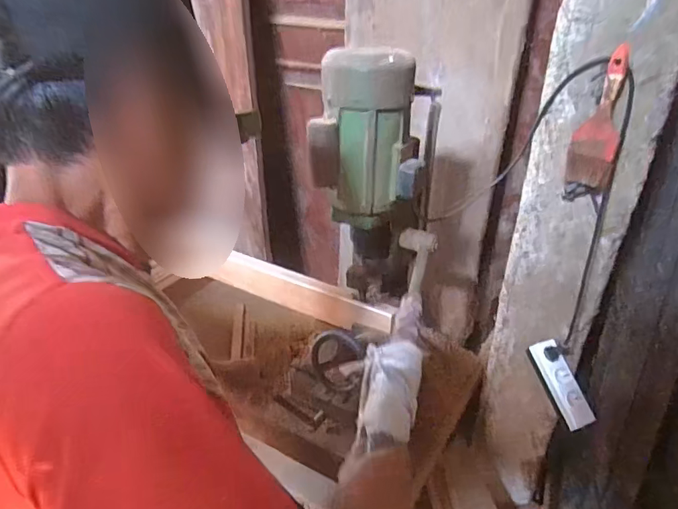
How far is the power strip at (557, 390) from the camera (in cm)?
103.3
